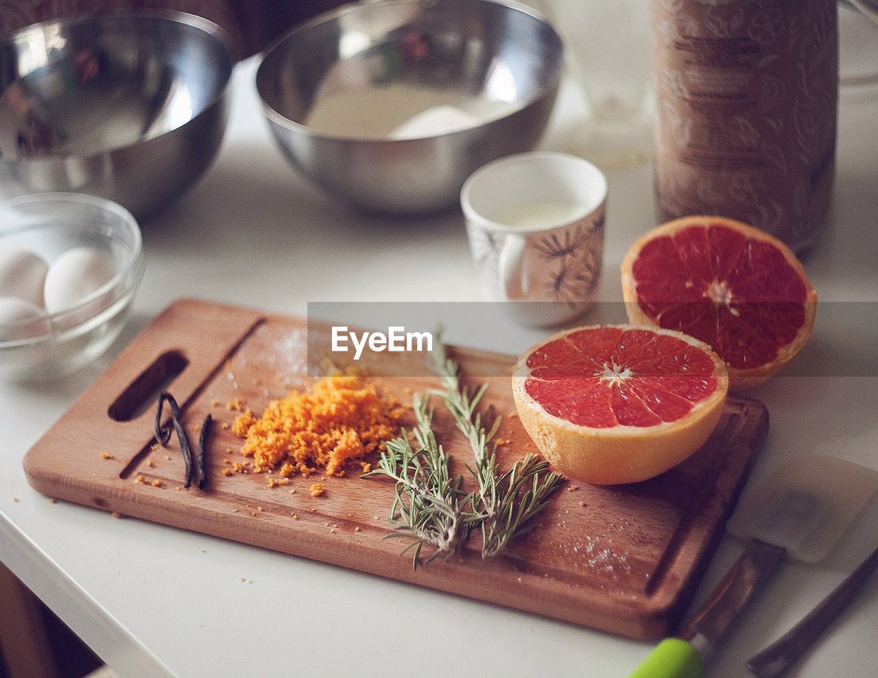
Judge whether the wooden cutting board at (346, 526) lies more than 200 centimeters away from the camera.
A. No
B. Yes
A. No
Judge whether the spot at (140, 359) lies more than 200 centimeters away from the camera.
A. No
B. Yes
A. No
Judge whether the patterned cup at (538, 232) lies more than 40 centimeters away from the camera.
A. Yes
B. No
A. Yes
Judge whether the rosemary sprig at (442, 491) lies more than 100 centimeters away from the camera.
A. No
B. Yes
A. No
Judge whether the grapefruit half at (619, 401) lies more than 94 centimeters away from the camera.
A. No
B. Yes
A. No
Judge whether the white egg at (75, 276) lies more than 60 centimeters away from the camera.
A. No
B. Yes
B. Yes
